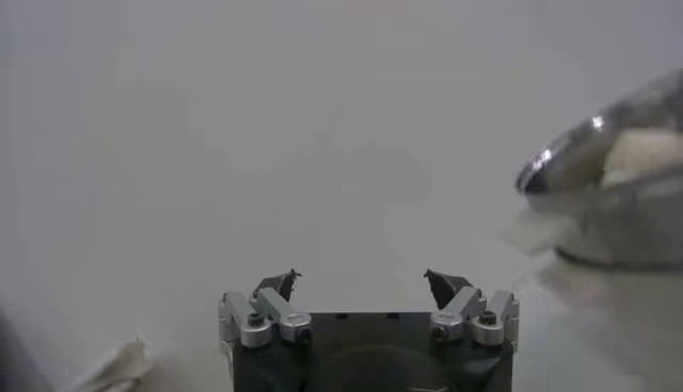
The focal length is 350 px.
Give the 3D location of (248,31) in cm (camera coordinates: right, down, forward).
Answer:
(-16.6, -29.0, 61.1)

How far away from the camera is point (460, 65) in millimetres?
604

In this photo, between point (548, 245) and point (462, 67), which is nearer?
point (548, 245)

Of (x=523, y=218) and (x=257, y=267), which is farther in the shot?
(x=257, y=267)

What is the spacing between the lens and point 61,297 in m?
0.641

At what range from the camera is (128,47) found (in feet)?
2.009

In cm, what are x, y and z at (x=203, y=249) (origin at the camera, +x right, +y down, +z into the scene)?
(-25.3, 9.5, 63.5)

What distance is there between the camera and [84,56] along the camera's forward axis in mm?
602

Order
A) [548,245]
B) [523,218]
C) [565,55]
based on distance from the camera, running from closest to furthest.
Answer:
[548,245] < [523,218] < [565,55]

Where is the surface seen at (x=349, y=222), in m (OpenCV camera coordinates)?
(0.011, 0.044, 0.630)

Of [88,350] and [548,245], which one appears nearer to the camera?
[548,245]

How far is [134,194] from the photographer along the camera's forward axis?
628mm

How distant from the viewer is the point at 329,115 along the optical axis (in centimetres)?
61.6

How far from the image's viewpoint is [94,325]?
25.35 inches

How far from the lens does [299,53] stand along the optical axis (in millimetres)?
610

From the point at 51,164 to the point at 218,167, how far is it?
0.302 metres

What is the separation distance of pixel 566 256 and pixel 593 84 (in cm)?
43.7

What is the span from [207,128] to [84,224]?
286 mm

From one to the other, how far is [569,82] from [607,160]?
274mm

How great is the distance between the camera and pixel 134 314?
642 millimetres

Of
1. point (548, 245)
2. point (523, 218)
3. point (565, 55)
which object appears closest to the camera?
point (548, 245)

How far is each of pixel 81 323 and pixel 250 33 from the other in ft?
2.011

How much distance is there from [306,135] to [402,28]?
248mm
